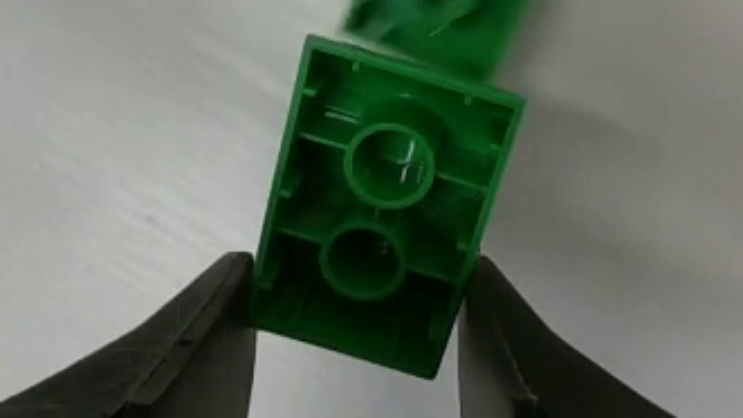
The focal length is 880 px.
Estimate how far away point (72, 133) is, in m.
0.20
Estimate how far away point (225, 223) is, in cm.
20.5
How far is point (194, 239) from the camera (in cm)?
20.7
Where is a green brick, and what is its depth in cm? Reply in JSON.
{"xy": [398, 147], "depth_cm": 14.1}
